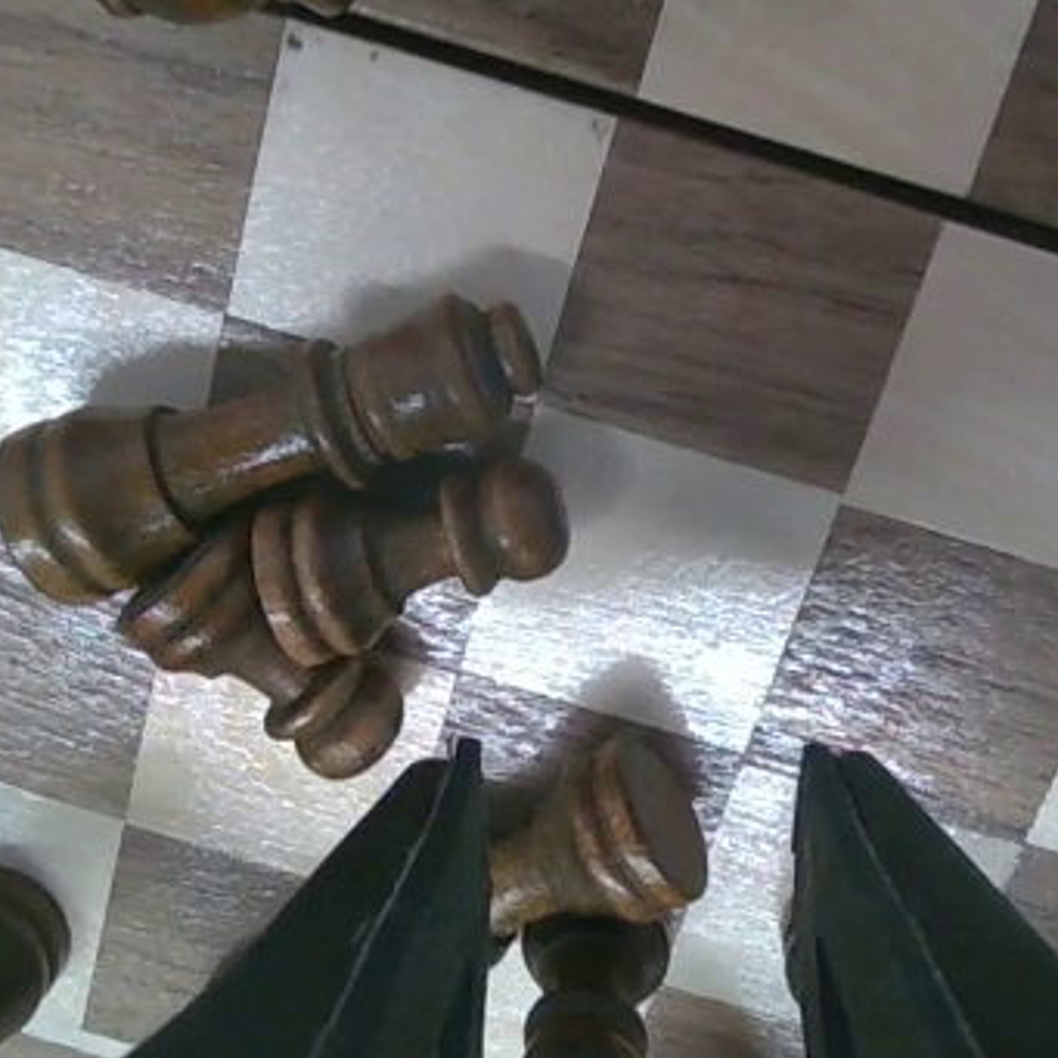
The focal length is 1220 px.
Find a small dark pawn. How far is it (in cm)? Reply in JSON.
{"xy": [594, 966], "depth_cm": 11.7}
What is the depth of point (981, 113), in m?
0.106
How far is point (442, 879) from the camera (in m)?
0.075
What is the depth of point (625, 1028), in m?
0.111
